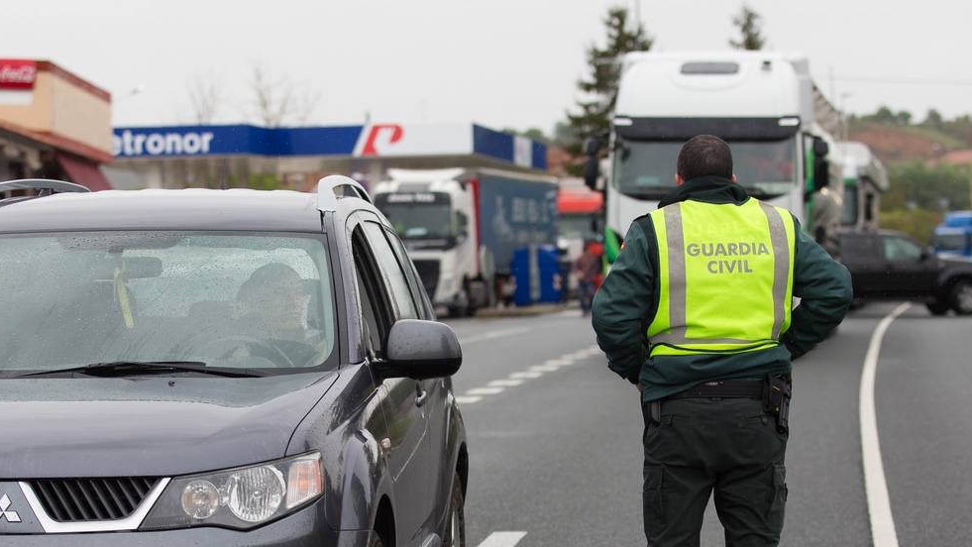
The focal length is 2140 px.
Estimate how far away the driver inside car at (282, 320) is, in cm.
632.4
